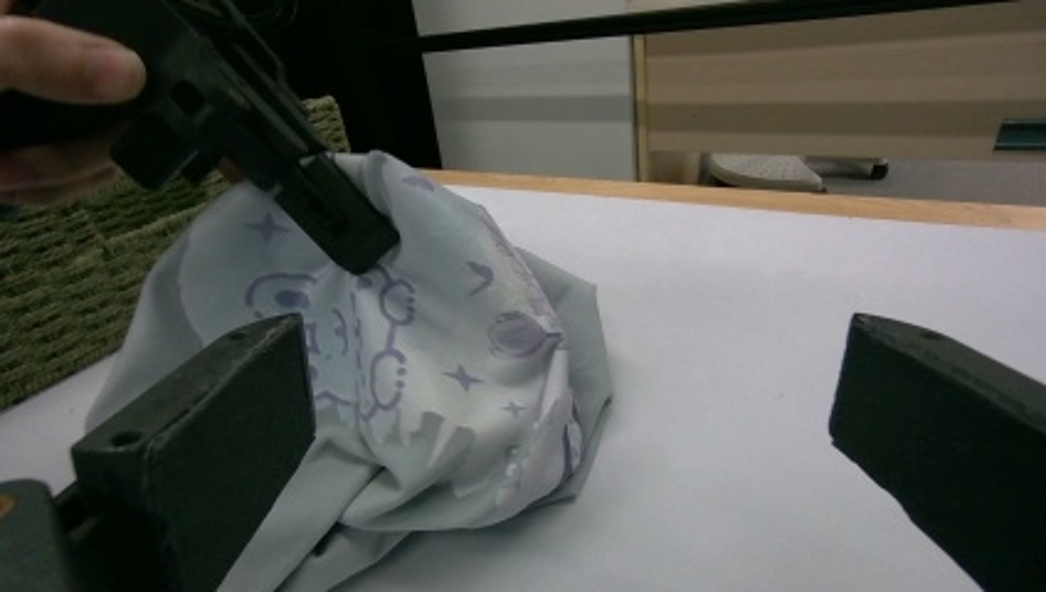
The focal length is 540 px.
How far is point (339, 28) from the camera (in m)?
1.496
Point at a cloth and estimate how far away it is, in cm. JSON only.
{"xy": [455, 336], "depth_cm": 19.7}
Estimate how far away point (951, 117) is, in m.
1.169
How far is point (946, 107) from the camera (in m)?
1.165
